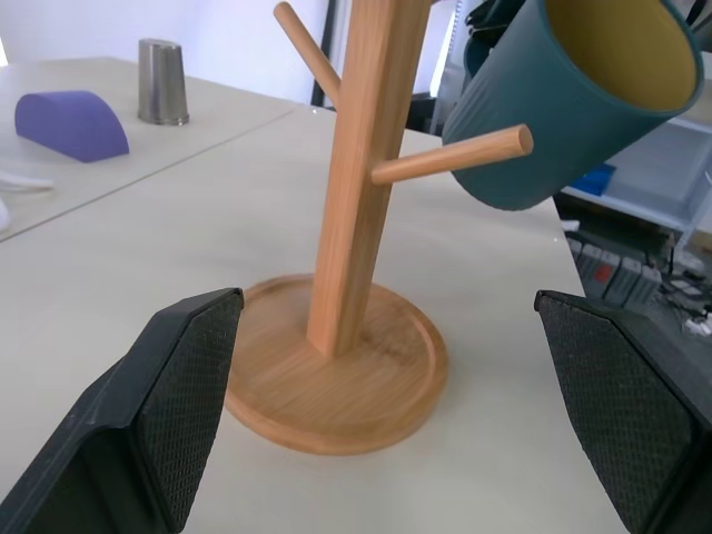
closer to camera: the spot at pixel column 13, row 119 or the spot at pixel column 374, row 223?
the spot at pixel column 374, row 223
Check whether the distance from the camera to the spot at pixel column 363, row 402 exceeds 100 millimeters. True or false?
true
Is it the spot at pixel column 9, row 125 or the spot at pixel column 297, row 458 that's farther from the camera?
the spot at pixel column 9, row 125
distance camera the spot at pixel column 678, row 426
60 millimeters
How far is the spot at pixel column 142, row 362 from me, looking through this camera?
66 millimeters
